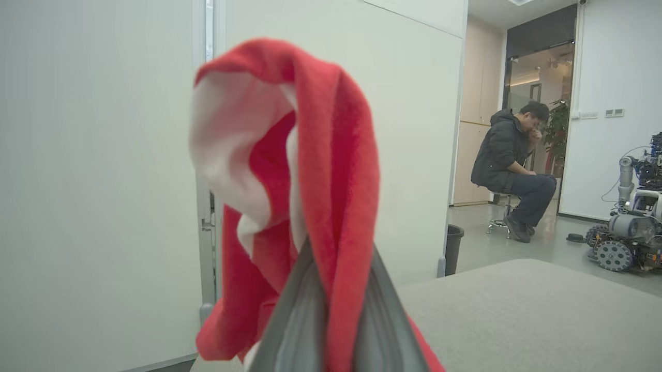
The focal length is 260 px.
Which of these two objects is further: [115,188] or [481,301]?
[115,188]

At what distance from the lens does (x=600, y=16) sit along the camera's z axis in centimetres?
260.1

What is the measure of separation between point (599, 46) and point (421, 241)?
3.455 m

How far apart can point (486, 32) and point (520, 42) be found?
527 mm

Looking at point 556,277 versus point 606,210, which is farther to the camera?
point 606,210

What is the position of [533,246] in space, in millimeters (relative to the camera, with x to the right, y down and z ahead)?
(1666, 504, 2041)

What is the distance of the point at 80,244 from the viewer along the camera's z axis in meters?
0.616

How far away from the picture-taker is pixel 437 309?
0.529 meters

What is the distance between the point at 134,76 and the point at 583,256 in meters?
2.785

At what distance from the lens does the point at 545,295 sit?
599 mm

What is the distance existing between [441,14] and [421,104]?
0.395 metres

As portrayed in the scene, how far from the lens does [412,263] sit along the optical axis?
1.138m

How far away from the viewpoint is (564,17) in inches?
115.72

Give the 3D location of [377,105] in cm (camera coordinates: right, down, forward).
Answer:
(17.6, -30.2, 96.0)

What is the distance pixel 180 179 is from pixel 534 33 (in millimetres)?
4536

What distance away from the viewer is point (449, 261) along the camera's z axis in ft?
4.218

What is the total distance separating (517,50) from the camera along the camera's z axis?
3475 millimetres

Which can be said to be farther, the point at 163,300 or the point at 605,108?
the point at 605,108

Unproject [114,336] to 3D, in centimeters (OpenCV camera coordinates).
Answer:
(-59.8, 41.8, 67.0)

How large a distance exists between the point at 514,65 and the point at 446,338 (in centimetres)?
436.3

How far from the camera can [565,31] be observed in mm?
2949

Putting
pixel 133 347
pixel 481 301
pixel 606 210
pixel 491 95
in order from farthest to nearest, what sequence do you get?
1. pixel 491 95
2. pixel 606 210
3. pixel 133 347
4. pixel 481 301

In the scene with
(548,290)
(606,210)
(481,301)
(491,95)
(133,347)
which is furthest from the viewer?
(491,95)
